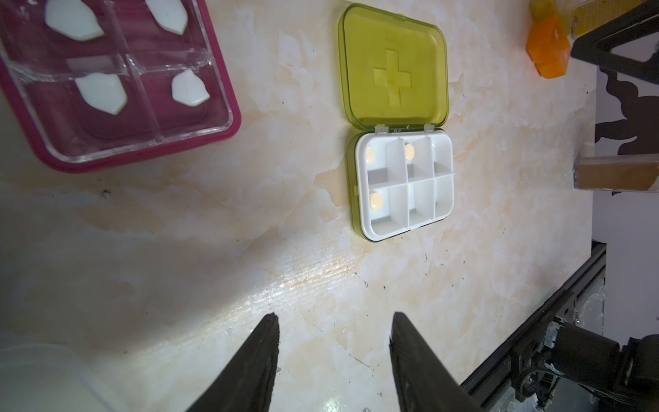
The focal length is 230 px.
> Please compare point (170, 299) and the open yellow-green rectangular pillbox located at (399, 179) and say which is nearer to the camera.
Point (170, 299).
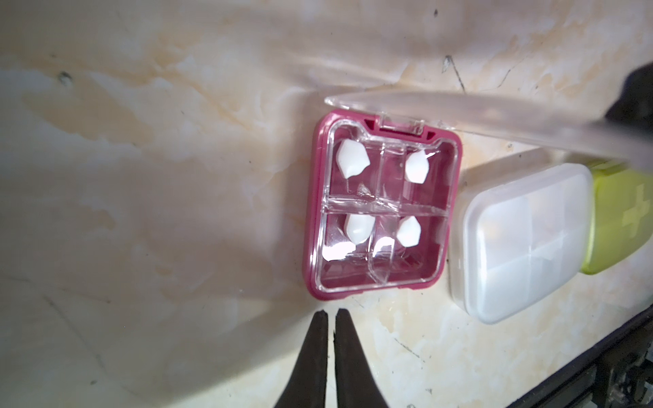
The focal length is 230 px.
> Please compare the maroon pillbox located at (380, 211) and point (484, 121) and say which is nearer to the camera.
The maroon pillbox located at (380, 211).
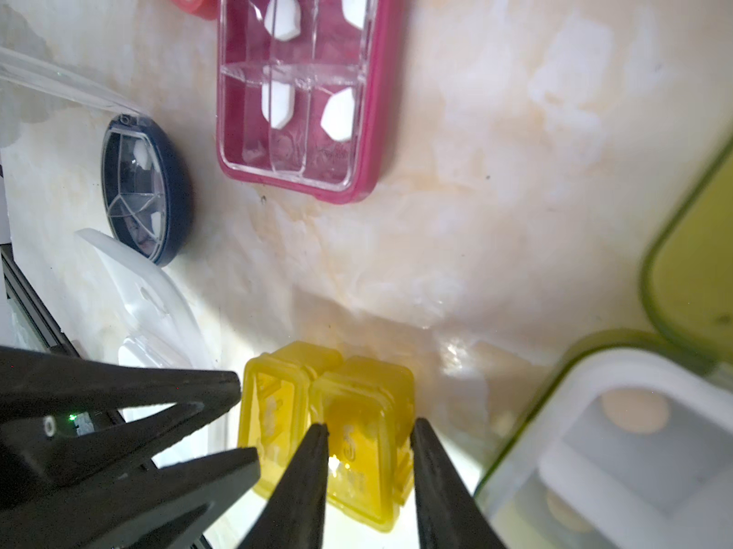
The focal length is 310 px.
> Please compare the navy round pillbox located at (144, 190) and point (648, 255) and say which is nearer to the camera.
Point (648, 255).
